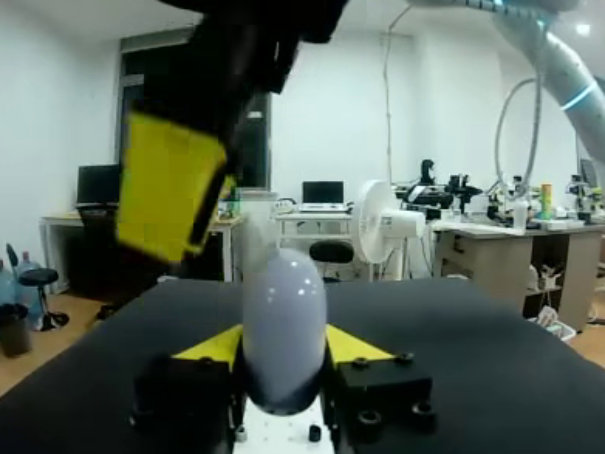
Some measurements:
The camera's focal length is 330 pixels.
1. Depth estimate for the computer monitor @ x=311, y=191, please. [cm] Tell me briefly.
Approximately 256.5 cm.
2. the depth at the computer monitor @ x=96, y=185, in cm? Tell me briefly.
The camera is 251.8 cm from the computer monitor @ x=96, y=185.
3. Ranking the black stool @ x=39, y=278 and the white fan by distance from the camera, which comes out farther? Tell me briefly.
That would be the black stool.
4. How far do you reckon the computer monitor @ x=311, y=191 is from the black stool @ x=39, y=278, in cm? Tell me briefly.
roughly 212.9 cm
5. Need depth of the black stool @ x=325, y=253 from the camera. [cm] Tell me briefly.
199.0 cm.
